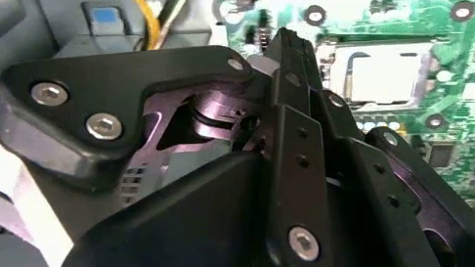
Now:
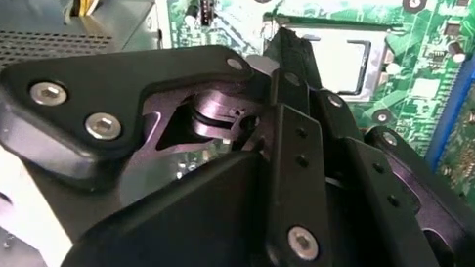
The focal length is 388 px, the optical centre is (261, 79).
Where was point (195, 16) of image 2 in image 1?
[253, 43]
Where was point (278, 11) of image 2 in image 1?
[330, 31]
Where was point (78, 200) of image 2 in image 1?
on the gripper
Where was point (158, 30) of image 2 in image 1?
hidden
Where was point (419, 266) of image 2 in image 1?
on the gripper
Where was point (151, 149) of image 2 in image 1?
on the gripper
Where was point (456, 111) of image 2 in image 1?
out of view
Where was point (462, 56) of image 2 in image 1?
out of view
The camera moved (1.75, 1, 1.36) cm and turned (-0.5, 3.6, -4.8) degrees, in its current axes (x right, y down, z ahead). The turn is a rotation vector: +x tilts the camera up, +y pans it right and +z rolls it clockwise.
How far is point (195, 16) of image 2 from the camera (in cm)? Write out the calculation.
Same point in image 1: (253, 43)
Lens distortion: small
With the camera's turn undone = (253, 43) rotated by (0.5, -3.6, 4.8) degrees = (232, 38)
Disparity in x = 232 − 195 = 37 px
Pixels from centre = 232 − 261 = -29 px
Depth = (focal length × move right − pixels from centre × move ahead) ÷ disparity = (388 × 1.75 − (-29) × 1.36) ÷ 37 = (679 − (-39.44)) ÷ 37 = 718.44 ÷ 37 = 19.4 cm
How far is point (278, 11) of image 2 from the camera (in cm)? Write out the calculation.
Same point in image 1: (330, 31)
Lens distortion: small
With the camera's turn undone = (330, 31) rotated by (0.5, -3.6, 4.8) degrees = (309, 33)
Disparity in x = 309 − 278 = 31 px
Pixels from centre = 309 − 261 = 48 px
Depth = (focal length × move right − pixels from centre × move ahead) ÷ disparity = (388 × 1.75 − 48 × 1.36) ÷ 31 = (679 − 65.28) ÷ 31 = 613.72 ÷ 31 = 19.8 cm
